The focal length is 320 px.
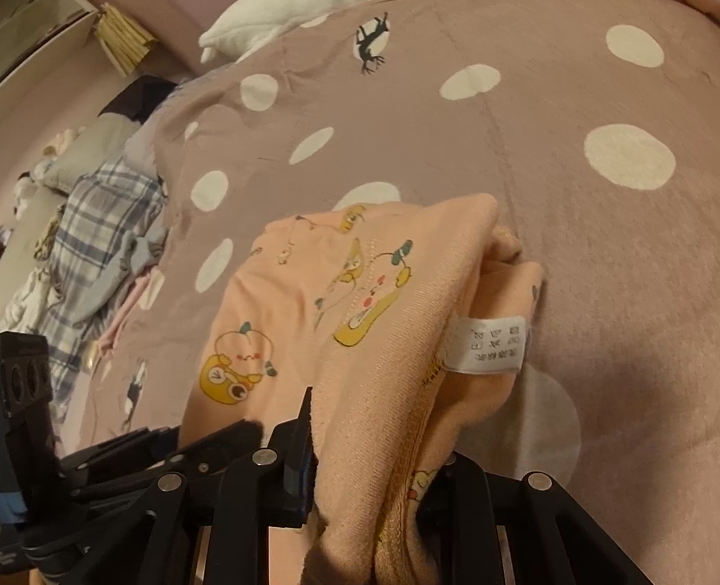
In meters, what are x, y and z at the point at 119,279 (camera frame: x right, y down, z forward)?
(-0.439, -0.032, 0.466)

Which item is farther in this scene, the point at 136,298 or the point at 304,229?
the point at 136,298

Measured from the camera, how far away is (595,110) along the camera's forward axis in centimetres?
17.4

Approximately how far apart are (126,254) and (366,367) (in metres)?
0.613

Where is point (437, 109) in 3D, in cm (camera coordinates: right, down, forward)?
(7.9, -18.9, 28.5)

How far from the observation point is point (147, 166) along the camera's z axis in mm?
773

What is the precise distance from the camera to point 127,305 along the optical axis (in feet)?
1.535

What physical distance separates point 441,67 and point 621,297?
35.2cm

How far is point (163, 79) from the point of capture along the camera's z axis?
1064 mm

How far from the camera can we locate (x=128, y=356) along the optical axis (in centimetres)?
40.9

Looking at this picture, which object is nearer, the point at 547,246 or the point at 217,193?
the point at 547,246

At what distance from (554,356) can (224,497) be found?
0.140 meters

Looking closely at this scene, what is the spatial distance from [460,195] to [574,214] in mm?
80

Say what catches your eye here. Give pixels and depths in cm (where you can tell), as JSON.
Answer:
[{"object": "blue-and-white plaid cloth", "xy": [97, 230], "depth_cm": 66.0}, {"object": "white care label", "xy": [489, 344], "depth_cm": 9.3}, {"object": "white pillow", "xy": [305, 7]}]

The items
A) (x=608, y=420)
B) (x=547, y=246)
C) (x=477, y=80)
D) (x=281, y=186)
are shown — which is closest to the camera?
(x=608, y=420)

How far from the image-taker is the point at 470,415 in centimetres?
8.6

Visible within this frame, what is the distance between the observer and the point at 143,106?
95.8 cm

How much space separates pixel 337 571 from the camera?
55 mm
